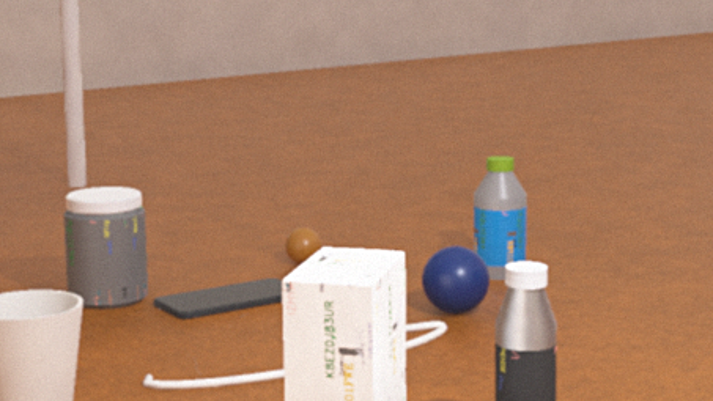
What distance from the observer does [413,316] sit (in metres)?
1.389

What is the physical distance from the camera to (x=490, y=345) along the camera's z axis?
50.88 inches

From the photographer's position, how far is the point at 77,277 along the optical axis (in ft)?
4.664

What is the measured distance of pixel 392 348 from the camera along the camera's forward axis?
37.29 inches

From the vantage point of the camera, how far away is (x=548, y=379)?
100.5 cm

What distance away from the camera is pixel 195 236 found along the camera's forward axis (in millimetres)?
1764

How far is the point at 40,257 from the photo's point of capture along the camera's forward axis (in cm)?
166.1

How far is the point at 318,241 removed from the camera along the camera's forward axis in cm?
160.1
